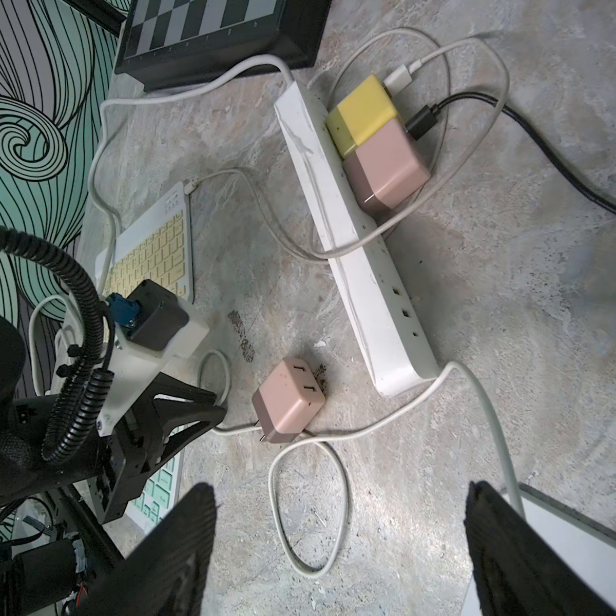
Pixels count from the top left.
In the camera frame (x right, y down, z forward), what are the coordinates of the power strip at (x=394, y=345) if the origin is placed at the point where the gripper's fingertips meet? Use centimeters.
(3.1, -3.1, 8.5)
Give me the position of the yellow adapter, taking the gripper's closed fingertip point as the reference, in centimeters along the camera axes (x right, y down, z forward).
(2.2, -17.3, 13.7)
